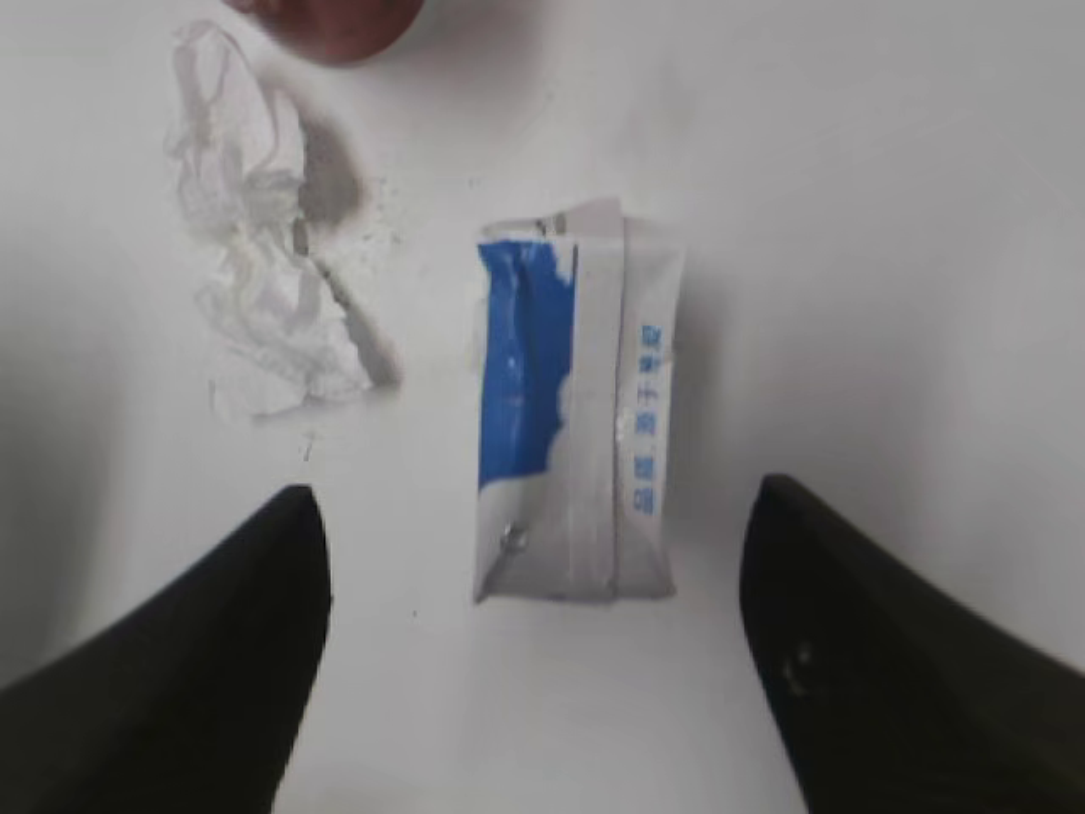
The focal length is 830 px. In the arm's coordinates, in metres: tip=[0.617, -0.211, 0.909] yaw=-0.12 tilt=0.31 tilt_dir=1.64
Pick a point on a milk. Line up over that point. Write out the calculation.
Milk: pixel (568, 426)
Spot straight below the gripper: (543, 508)
Error right in the image: about 0.004 m
Error up in the image: about 0.014 m
Image right, in the arm's axes = (cos(yaw), sin(yaw)) = (cos(-0.12), sin(-0.12)) = (0.993, -0.120)
Image up, in the arm's axes = (-sin(yaw), cos(yaw)) = (0.120, 0.993)
Move = error right * image right + error up * image up = 0.004 * (0.993, -0.120) + 0.014 * (0.120, 0.993) = (0.006, 0.013) m
Target = tip + move = (0.617, -0.211) + (0.006, 0.013) = (0.623, -0.198) m
Distance to move = sqrt(0.006^2 + 0.013^2) = 0.014 m
Lined up already (within 0.02 m)? 0.014 < 0.02, so yes
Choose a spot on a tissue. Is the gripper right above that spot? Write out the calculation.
Tissue: pixel (256, 273)
Spot straight below the gripper: (543, 508)
Error right in the image: about -0.079 m
Error up in the image: about 0.041 m
Image right, in the arm's axes = (cos(yaw), sin(yaw)) = (cos(-0.12), sin(-0.12)) = (0.993, -0.120)
Image up, in the arm's axes = (-sin(yaw), cos(yaw)) = (0.120, 0.993)
Move = error right * image right + error up * image up = -0.079 * (0.993, -0.120) + 0.041 * (0.120, 0.993) = (-0.074, 0.050) m
Target = tip + move = (0.617, -0.211) + (-0.074, 0.050) = (0.543, -0.161) m
Distance to move = sqrt((-0.074)^2 + 0.050^2) = 0.089 m
Lined up (within 0.02 m)? 0.089 >= 0.02, so no
